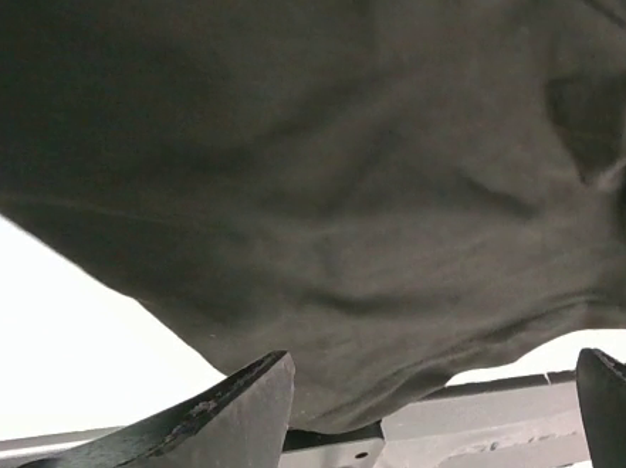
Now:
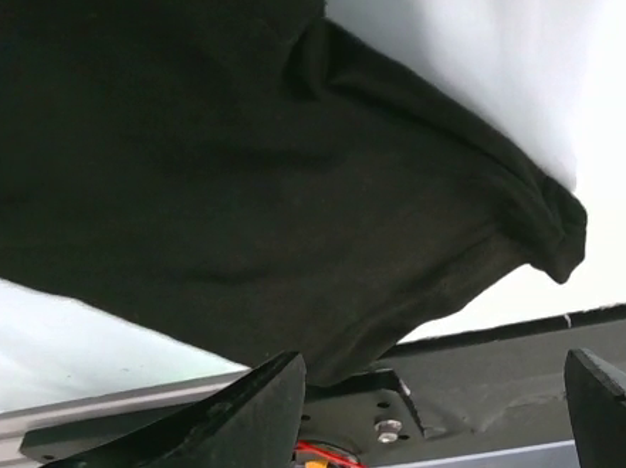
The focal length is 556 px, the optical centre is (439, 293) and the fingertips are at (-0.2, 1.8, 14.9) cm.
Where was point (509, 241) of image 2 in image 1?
[587, 310]
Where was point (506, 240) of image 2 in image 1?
[584, 309]
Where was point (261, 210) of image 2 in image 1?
[440, 242]
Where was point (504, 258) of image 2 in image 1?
[573, 323]
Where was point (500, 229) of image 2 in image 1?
[588, 300]
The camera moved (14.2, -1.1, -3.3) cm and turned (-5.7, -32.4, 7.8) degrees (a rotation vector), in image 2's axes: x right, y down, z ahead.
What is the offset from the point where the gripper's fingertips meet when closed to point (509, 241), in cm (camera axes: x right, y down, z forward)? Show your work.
Match in image 1: (587, 310)
Lens distortion: small
With the camera's turn undone = (587, 310) rotated by (5.7, 32.4, -7.8) degrees = (1040, 191)
Disparity in x = 1040 - 509 = 531 px
Pixels from centre = 1040 - 439 = 601 px
Depth = (focal length × move right - pixels from centre × move ahead) / disparity = (556 × 14.2 - 601 × (-3.3)) / 531 = (7895.2 - (-1983.3)) / 531 = 9878.5 / 531 = 18.6 cm
Right of the camera = (x - centre x) × depth / focal length = (509 - 439) × 18.6 / 556 = 2.3 cm
Down from the camera = (y - centre y) × depth / focal length = (241 - 293) × 18.6 / 556 = -1.7 cm
From the fingertips = (right, down, depth) - fingertips = (2.3, -1.7, 18.6) - (-0.2, 1.8, 14.9) = (2.5, -3.5, 3.7) cm
If I closed now, would that point be between the fingertips? no
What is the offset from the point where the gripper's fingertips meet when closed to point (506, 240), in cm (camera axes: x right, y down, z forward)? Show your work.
Match in image 1: (584, 309)
Lens distortion: small
With the camera's turn undone = (584, 309) rotated by (5.7, 32.4, -7.8) degrees = (1033, 191)
Disparity in x = 1033 - 506 = 527 px
Pixels from centre = 1033 - 439 = 594 px
Depth = (focal length × move right - pixels from centre × move ahead) / disparity = (556 × 14.2 - 594 × (-3.3)) / 527 = (7895.2 - (-1960.2)) / 527 = 9855.4 / 527 = 18.7 cm
Right of the camera = (x - centre x) × depth / focal length = (506 - 439) × 18.7 / 556 = 2.3 cm
Down from the camera = (y - centre y) × depth / focal length = (240 - 293) × 18.7 / 556 = -1.8 cm
From the fingertips = (right, down, depth) - fingertips = (2.3, -1.8, 18.7) - (-0.2, 1.8, 14.9) = (2.5, -3.6, 3.8) cm
If I closed now, would that point be between the fingertips? no
